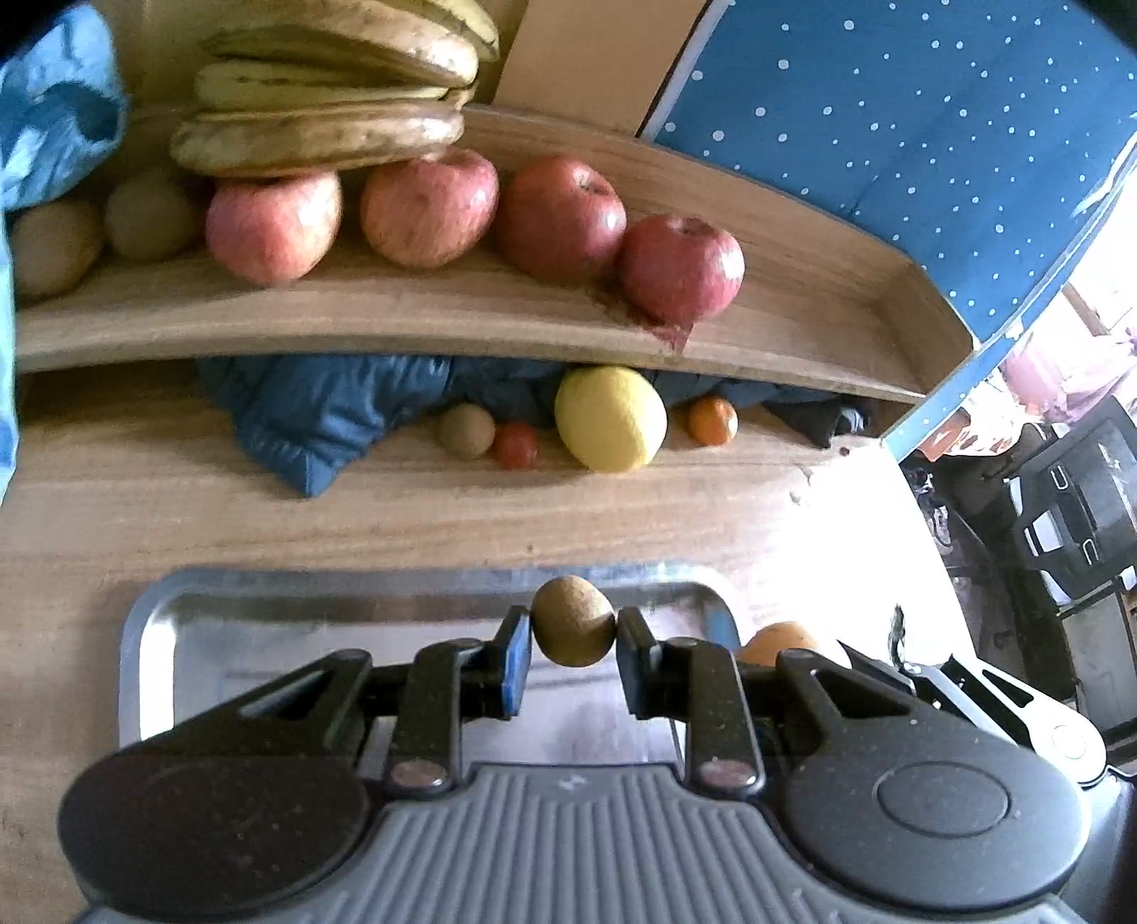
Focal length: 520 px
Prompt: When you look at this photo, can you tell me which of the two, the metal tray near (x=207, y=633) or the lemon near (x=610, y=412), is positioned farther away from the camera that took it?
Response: the lemon

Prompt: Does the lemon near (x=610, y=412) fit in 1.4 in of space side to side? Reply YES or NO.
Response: NO

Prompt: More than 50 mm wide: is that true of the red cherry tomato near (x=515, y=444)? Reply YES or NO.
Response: NO

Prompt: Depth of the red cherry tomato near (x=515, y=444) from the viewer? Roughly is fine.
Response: ~0.27 m

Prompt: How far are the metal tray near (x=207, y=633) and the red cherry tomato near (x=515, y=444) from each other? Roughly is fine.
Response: ~0.18 m

